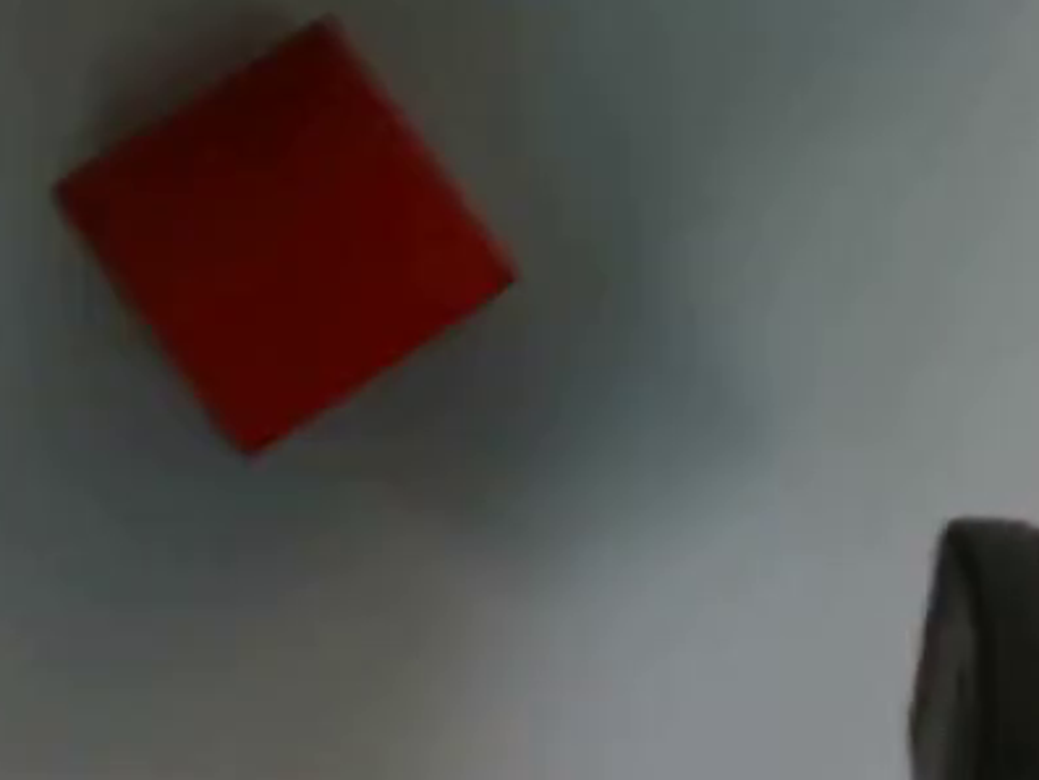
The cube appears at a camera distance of 23.2 cm.
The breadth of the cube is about 4.7 cm.
